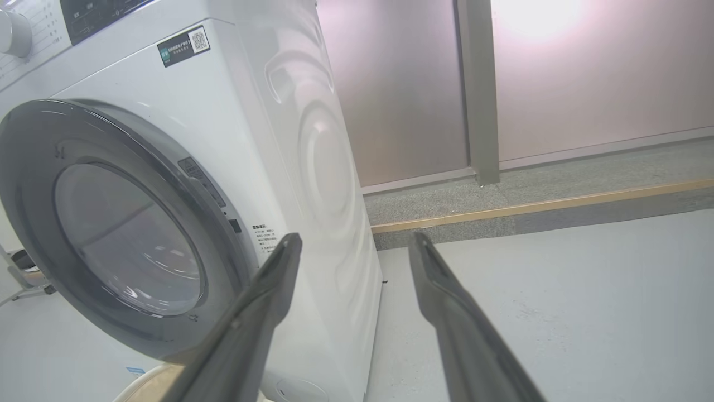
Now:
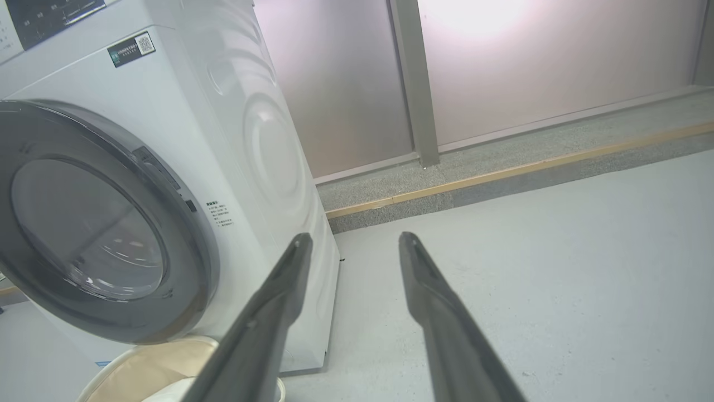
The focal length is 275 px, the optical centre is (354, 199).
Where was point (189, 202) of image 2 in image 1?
[234, 221]
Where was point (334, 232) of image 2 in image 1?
[377, 250]
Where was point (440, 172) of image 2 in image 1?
[500, 192]
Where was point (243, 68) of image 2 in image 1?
[302, 72]
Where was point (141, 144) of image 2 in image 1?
[187, 154]
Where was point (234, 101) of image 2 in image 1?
[290, 109]
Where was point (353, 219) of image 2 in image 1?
[399, 236]
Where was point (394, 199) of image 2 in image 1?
[446, 219]
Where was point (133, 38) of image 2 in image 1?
[186, 33]
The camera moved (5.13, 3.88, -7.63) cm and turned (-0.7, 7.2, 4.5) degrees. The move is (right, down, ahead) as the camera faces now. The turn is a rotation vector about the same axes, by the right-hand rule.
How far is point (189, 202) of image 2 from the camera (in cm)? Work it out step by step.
In image 1: (234, 221)
Lens distortion: small
With the camera's turn undone = (234, 221) rotated by (0.7, -7.2, -4.5) degrees = (193, 230)
Disparity in y = 230 - 202 = 28 px
Pixels from centre = 230 - 199 = 31 px
Depth = (focal length · move down - pixels from centre · move ahead) / disparity = (275 · 3.88 - 31 · (-7.63)) / 28 = (1067 - (-236.53)) / 28 = 1303.53 / 28 = 46.6 cm
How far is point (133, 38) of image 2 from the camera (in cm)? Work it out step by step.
In image 1: (186, 33)
Lens distortion: too large to triangulate
Depth ≈ 36.5 cm
